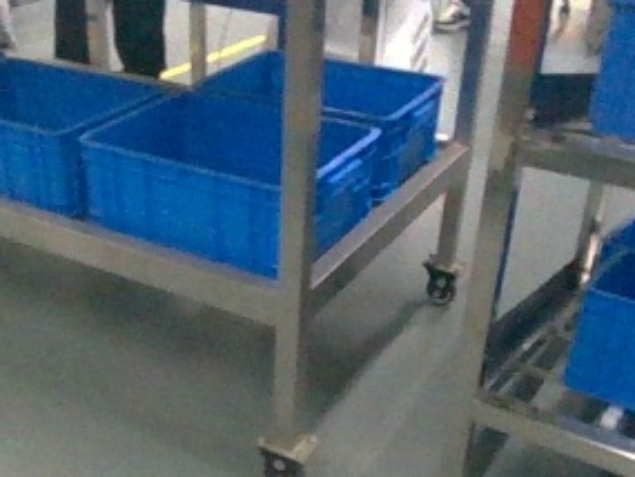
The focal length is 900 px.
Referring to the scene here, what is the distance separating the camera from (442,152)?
1966mm

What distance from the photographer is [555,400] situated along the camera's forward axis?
156.7 cm

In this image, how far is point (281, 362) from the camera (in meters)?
1.422

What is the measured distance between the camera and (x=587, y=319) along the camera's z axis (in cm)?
137.1

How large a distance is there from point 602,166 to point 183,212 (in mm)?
661

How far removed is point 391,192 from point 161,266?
495mm

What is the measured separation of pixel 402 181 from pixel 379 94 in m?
0.228

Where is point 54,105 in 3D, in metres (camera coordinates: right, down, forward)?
(-0.574, -0.288, 1.969)

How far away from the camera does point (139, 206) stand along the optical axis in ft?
5.006

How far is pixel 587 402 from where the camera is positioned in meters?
1.539

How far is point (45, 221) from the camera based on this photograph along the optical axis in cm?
159.9

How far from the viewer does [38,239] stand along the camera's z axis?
5.306 ft

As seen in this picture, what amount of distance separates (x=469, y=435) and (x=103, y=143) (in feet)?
2.517

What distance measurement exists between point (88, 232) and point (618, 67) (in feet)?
2.916

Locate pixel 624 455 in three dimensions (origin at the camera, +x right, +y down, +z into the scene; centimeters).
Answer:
(43.5, 31.0, 128.2)

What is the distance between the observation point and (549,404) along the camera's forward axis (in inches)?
61.31

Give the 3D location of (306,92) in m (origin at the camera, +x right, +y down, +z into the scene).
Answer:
(-0.017, -0.193, 1.232)
